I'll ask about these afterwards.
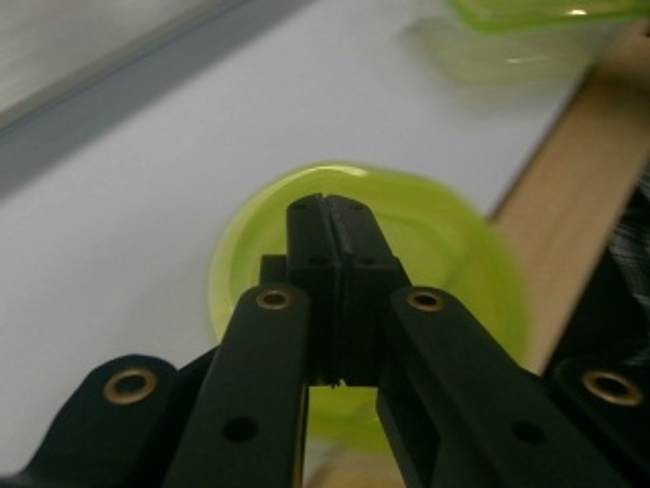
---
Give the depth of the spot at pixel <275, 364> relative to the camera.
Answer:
Its depth is about 6.3 centimetres.
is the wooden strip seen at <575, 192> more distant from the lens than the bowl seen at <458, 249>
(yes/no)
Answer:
yes
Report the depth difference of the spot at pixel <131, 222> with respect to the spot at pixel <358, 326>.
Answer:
13.3 centimetres behind.
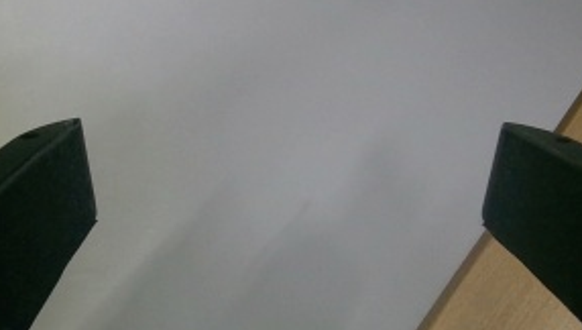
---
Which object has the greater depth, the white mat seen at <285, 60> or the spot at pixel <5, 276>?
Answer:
The white mat seen at <285, 60> is the more distant one.
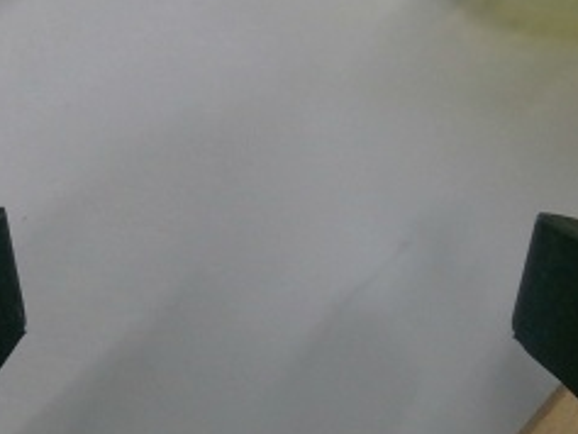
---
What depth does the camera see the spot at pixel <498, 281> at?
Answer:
Roughly 13.2 centimetres.
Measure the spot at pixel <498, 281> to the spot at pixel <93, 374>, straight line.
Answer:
Roughly 9.8 centimetres in a straight line.
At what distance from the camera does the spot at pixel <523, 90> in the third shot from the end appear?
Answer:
About 31.9 centimetres from the camera.
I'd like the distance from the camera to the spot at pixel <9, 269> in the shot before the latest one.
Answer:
Depth: 6.4 centimetres.
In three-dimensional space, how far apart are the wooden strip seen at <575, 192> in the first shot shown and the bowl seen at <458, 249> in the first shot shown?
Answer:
Roughly 13.0 centimetres in a straight line.
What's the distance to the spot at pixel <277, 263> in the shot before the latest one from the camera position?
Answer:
About 12.7 centimetres.
